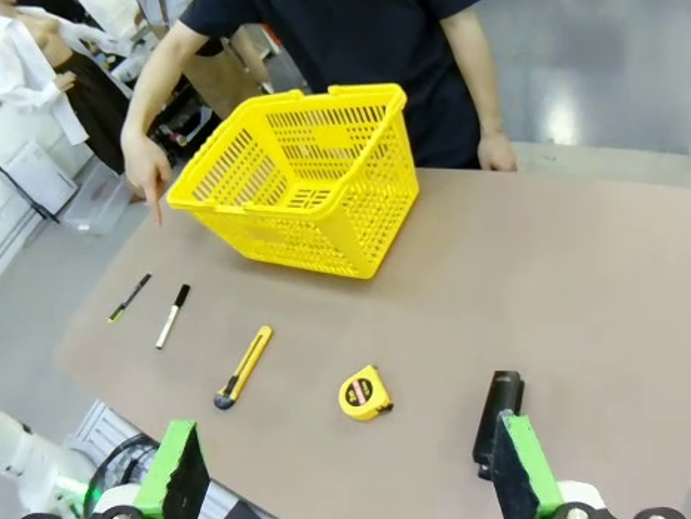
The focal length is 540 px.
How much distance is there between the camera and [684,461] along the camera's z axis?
0.445 meters

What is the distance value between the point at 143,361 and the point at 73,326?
0.309 m

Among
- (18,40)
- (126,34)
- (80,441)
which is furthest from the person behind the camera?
(126,34)

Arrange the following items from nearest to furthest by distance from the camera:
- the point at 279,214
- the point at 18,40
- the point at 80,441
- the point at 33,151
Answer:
the point at 279,214 → the point at 80,441 → the point at 18,40 → the point at 33,151

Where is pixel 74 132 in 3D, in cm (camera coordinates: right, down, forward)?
(-130.3, -61.4, 233.1)

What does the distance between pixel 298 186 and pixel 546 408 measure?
62.9 cm

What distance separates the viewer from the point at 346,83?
981 millimetres

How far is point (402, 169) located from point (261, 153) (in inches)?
12.04

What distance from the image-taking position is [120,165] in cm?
242.3

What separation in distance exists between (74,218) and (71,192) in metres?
0.615

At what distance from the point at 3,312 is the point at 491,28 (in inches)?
147.26

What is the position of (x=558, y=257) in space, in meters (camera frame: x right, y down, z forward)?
(0.280, -0.003, 0.674)

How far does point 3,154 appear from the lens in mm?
3551

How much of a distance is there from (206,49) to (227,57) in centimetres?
12.3

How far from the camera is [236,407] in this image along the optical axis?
29.59 inches

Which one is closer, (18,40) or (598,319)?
(598,319)

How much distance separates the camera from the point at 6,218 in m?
3.672

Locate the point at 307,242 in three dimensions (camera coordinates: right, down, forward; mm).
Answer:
(-53, -24, 749)

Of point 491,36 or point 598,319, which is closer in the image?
point 598,319

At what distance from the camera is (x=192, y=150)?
129.89 inches

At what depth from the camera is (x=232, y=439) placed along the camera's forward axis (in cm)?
72.0

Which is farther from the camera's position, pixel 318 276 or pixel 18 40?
pixel 18 40

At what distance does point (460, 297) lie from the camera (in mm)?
705
